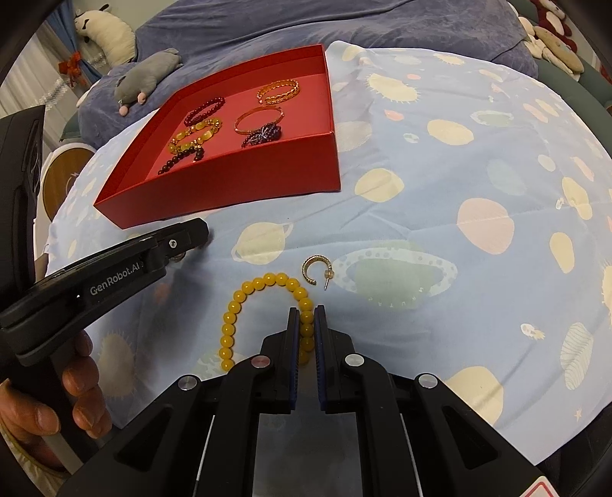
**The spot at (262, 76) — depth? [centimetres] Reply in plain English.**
The camera is separated from the spot at (262, 76) by 26.3 centimetres.

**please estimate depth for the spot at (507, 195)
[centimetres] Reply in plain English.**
Along the camera's viewing axis, the spot at (507, 195) is 12.8 centimetres out.

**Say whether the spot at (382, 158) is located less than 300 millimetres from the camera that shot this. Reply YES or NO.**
YES

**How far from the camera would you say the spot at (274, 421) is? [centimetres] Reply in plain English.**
Along the camera's viewing axis, the spot at (274, 421) is 10.5 centimetres out.

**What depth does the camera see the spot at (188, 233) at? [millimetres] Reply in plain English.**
From where the picture was taken, the spot at (188, 233) is about 140 millimetres away.

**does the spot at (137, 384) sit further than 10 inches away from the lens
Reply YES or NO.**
NO

